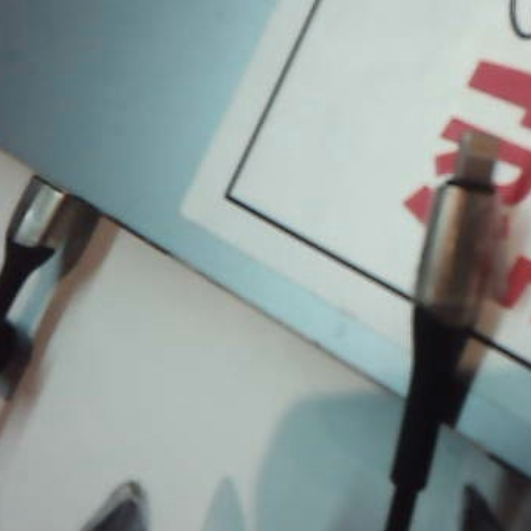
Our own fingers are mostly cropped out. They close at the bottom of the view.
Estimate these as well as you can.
**Question:** What's the sideways correction so the jaws line up with the laptop located at <245, 56> in cm?
**Answer:** Left: 1.3 centimetres.

**Question:** Up or down from the gripper's aim in the wrist cam: how far to the laptop located at <245, 56> in cm?
**Answer:** Up: 4.5 centimetres.

**Question:** What's the approach distance from the fingertips to the laptop located at <245, 56> in cm?
**Answer:** Approx. 6.6 centimetres.

